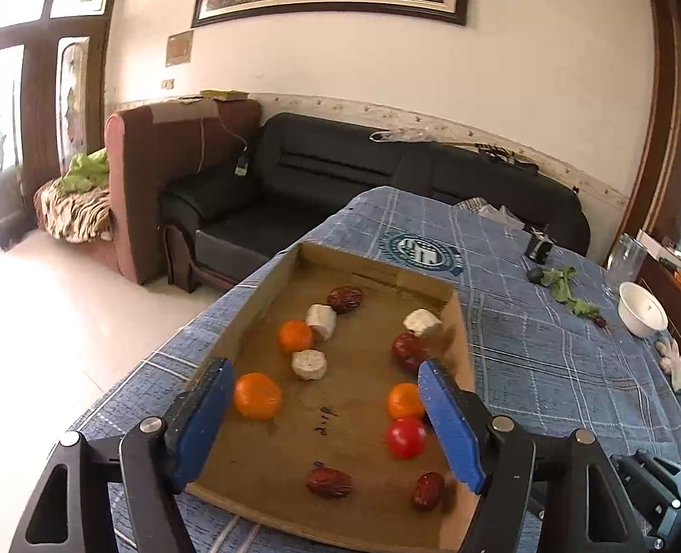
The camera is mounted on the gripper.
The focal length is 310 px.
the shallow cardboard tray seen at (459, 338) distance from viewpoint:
30 cm
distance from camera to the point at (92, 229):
125 cm
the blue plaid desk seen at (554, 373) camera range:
31 cm
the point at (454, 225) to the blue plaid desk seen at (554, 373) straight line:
43 cm
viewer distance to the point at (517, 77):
118 cm
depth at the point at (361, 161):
145 cm
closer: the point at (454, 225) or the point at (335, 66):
The point at (454, 225)
